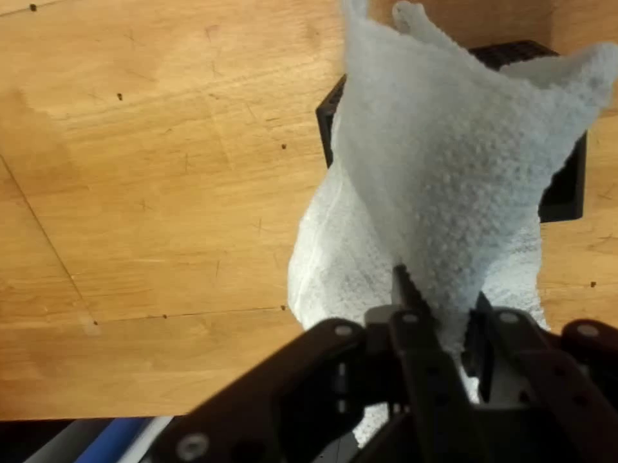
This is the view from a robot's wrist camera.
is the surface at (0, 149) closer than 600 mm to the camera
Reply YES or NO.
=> YES
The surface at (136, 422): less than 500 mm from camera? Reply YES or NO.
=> NO
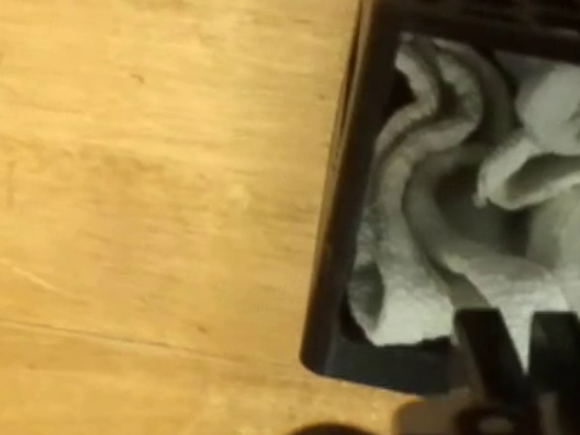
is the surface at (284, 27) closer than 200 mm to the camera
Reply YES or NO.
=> NO
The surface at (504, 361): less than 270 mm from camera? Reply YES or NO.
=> YES
